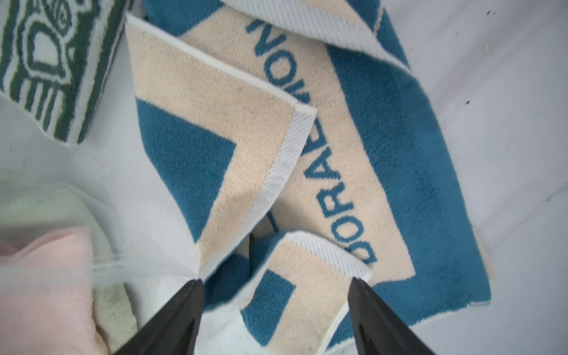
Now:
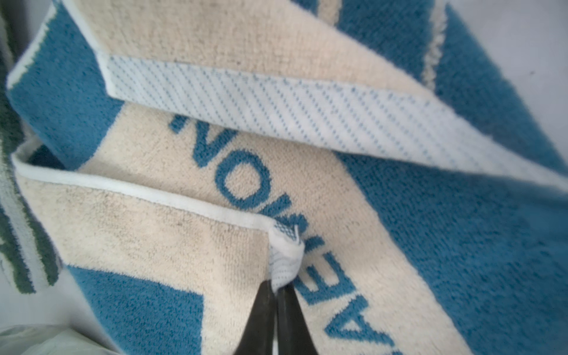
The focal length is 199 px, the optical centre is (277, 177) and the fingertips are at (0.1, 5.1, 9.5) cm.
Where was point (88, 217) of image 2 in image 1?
[176, 69]
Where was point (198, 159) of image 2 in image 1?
[257, 51]
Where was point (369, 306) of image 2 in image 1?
[332, 153]
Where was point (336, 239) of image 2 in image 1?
[323, 110]
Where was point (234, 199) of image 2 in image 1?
[272, 78]
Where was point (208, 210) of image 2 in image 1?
[261, 84]
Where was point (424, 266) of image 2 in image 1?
[361, 127]
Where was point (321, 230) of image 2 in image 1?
[316, 103]
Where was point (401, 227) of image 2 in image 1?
[354, 105]
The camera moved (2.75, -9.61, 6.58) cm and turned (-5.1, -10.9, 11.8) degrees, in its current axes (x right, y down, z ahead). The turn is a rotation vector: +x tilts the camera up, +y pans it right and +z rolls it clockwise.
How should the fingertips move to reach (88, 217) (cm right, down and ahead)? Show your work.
In image 1: (176, 69)
Lens distortion: small, but non-square pixels can throw off triangulation
Estimated depth ≈ 9.9 cm
Right of the camera ≈ -9.5 cm
Down from the camera ≈ 1.8 cm
Offset = (right, down, depth) - fingertips = (-9.5, 1.8, 9.9) - (0.1, 5.1, 9.5) = (-9.6, -3.3, 0.4) cm
Would the fingertips close on that exact spot? no
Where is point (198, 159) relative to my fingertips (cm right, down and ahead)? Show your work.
In image 1: (257, 51)
Lens distortion: small, but non-square pixels can throw off triangulation
Estimated depth ≈ 8.6 cm
Right of the camera = (x - centre x) * depth / focal length = (198 - 277) * 8.6 / 199 = -3.4 cm
Down from the camera = (y - centre y) * depth / focal length = (159 - 177) * 8.6 / 199 = -0.8 cm
Offset = (right, down, depth) - fingertips = (-3.4, -0.8, 8.6) - (0.1, 5.1, 9.5) = (-3.5, -5.9, -0.9) cm
Would the fingertips close on that exact spot? no
